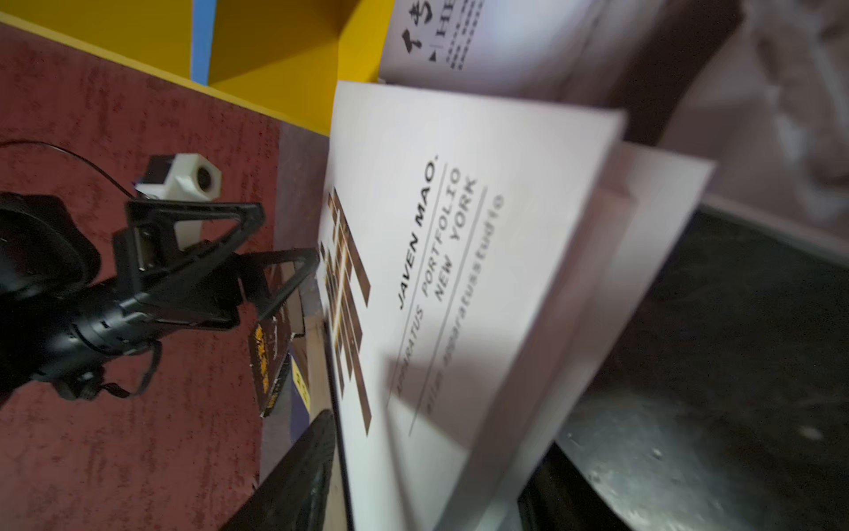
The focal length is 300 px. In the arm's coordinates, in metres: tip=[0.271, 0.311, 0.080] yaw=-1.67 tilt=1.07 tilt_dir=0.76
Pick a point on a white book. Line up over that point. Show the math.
White book: pixel (496, 216)
Going straight down, the gripper lands at: (421, 430)
Offset right in the picture ≈ 0.046 m
Offset up in the picture ≈ 0.052 m
Picture right, in the arm's axes = (cos(yaw), sin(yaw)) = (cos(-1.67), sin(-1.67)) = (-0.099, -0.995)
Picture up, in the arm's axes = (-sin(yaw), cos(yaw)) = (0.995, -0.099)
Move = offset right * picture right + offset up * picture up = 0.046 * (-0.099, -0.995) + 0.052 * (0.995, -0.099) = (0.047, -0.051) m
New position = tip + move = (0.271, 0.311) + (0.047, -0.051) = (0.318, 0.260) m
Length of the move = sqrt(0.047^2 + (-0.051)^2) = 0.069 m
Already lined up (within 0.02 m)? 0.069 >= 0.02, so no
